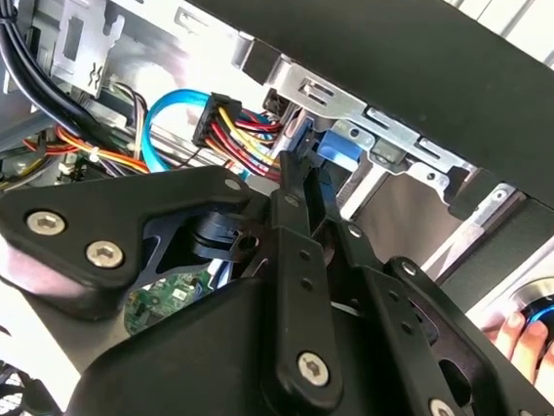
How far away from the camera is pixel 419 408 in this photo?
0.066 m

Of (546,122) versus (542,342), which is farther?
(542,342)

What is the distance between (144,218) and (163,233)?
0.011 meters

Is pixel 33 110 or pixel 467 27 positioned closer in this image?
pixel 467 27

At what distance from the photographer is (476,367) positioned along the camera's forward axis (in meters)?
0.092

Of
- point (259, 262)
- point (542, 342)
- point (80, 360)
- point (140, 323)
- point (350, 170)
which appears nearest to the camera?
point (80, 360)

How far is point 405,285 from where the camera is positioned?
0.364ft

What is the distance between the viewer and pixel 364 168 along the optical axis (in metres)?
0.162

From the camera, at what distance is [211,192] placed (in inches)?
4.28

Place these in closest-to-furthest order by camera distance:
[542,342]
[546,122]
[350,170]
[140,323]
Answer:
[546,122], [350,170], [542,342], [140,323]

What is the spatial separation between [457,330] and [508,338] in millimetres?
321

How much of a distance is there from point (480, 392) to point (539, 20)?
27.8cm

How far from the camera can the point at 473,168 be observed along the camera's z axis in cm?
14.0

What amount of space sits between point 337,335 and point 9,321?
67mm

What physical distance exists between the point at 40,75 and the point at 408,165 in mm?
181

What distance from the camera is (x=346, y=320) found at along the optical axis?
0.091 meters

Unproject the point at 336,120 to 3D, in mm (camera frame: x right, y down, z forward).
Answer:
(22, -33, 145)

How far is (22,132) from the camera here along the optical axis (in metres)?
0.247

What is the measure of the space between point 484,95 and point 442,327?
0.241ft

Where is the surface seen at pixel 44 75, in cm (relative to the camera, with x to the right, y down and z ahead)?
(-11.7, -6.6, 19.0)

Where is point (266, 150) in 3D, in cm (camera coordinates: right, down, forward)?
(-0.5, -2.5, 16.9)

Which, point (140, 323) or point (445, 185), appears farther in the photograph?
point (140, 323)

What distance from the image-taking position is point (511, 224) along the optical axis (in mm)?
144
